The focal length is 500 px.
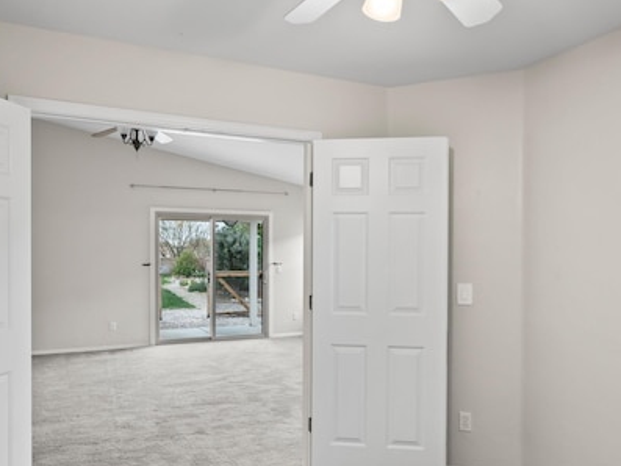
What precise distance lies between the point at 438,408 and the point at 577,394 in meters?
0.71

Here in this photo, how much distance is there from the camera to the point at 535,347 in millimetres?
2923

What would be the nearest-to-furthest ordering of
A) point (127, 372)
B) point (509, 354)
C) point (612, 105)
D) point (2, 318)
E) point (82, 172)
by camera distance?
point (2, 318), point (612, 105), point (509, 354), point (127, 372), point (82, 172)

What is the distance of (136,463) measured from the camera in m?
3.13

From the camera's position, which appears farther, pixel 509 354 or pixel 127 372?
pixel 127 372

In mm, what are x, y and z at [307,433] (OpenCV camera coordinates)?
(-23, 1226, 3018)

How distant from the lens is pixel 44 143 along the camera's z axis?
21.6 feet

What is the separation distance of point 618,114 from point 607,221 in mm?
508

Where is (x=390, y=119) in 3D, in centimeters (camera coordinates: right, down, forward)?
(51, -74, 336)

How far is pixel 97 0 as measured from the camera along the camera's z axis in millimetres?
2179

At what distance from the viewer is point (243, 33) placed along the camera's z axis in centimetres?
252

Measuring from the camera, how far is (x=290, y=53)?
2785 mm

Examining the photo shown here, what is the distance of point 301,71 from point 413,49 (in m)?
0.68

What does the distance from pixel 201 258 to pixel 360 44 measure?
5582 mm

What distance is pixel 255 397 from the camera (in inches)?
185

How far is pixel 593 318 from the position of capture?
2.61m

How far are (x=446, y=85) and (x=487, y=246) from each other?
1.02 meters

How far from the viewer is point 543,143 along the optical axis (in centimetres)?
291

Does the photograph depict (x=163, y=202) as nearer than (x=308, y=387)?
No

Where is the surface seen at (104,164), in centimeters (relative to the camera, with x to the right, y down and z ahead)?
(-291, -95, 697)

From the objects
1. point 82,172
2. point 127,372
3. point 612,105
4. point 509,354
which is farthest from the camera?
point 82,172

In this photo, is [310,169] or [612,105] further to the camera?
[310,169]

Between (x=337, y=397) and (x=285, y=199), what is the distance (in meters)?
5.57
